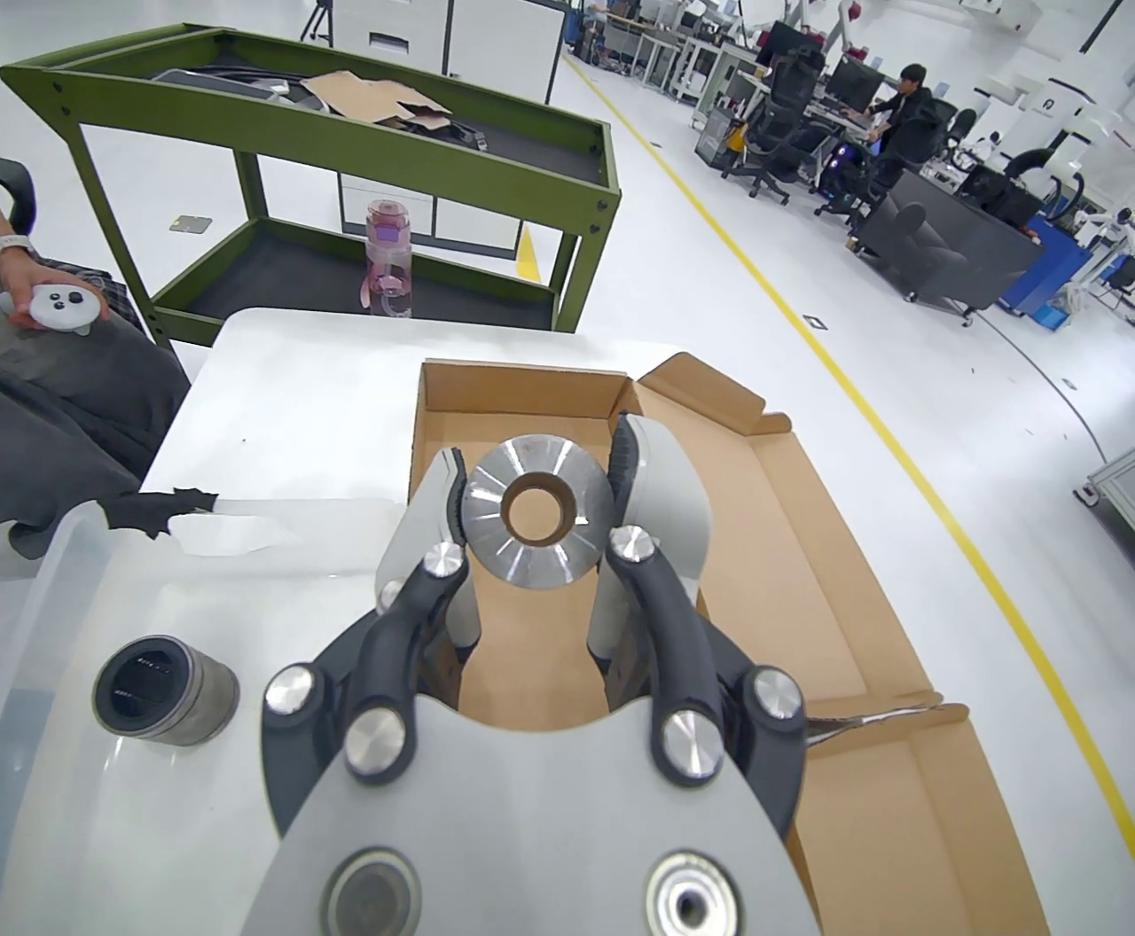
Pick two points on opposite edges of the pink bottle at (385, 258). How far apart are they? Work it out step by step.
Real size ~ 7.3 cm
Opposite edges: (367, 258), (411, 258)
Size in pixels = 411 - 367 = 44 px
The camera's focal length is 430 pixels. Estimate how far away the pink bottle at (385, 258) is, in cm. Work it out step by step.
Depth = focal length * real size / size in pixels = 430 * 7.3 / 44 = 71.3 cm
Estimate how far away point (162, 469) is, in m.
0.36
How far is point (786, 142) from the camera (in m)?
3.28
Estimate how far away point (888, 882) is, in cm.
24.3
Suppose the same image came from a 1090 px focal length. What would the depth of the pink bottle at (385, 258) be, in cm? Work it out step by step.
Depth = focal length * real size / size in pixels = 1090 * 7.3 / 44 = 180.8 cm
